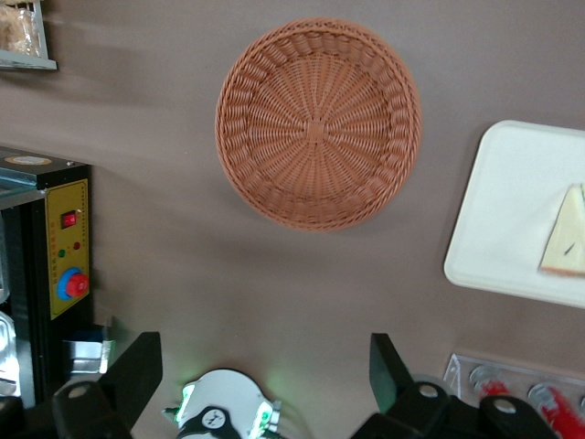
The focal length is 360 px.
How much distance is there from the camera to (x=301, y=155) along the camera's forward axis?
0.556m

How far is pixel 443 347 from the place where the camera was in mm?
640

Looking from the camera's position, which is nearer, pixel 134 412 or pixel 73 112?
pixel 134 412

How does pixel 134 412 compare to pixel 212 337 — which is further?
pixel 212 337

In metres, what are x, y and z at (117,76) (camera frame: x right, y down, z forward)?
(-0.288, -0.240, 0.570)

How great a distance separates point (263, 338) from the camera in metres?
0.683

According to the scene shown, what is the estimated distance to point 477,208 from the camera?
0.558 m

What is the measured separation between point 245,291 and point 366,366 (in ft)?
0.891

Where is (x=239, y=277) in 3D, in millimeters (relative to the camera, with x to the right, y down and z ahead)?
(-103, 98, 651)

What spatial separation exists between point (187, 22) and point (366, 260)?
47.1 cm

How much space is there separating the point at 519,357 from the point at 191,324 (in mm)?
608

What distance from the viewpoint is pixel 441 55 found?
19.79 inches

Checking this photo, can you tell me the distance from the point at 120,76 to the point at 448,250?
23.85 inches

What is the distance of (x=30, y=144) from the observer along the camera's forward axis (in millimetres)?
625

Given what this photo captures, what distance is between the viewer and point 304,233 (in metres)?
0.608

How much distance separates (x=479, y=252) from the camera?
57.8 centimetres

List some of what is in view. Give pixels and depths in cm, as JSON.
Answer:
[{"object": "empty basket", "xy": [318, 123], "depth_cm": 53.7}, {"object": "tray", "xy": [512, 210], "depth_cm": 55.2}, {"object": "sandwich", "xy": [567, 233], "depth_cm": 55.1}]

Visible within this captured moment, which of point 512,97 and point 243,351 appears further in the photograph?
point 243,351
